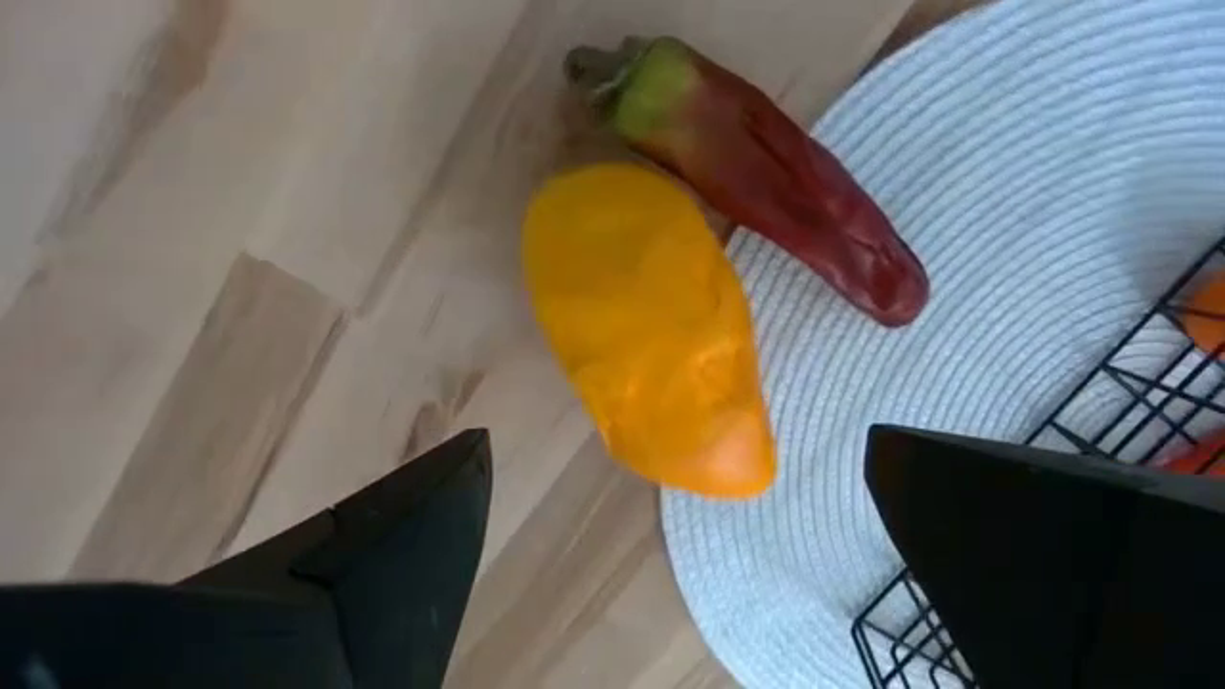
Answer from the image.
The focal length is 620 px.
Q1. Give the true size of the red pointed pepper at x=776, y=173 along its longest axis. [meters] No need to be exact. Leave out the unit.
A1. 0.14

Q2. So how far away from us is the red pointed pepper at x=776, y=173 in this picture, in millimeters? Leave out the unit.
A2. 185

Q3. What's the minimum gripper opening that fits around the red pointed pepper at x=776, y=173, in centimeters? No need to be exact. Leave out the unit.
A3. 3

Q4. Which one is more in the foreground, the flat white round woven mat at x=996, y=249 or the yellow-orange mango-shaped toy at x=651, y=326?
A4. yellow-orange mango-shaped toy

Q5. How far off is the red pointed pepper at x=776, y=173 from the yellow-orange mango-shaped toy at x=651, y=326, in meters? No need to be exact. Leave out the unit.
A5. 0.06

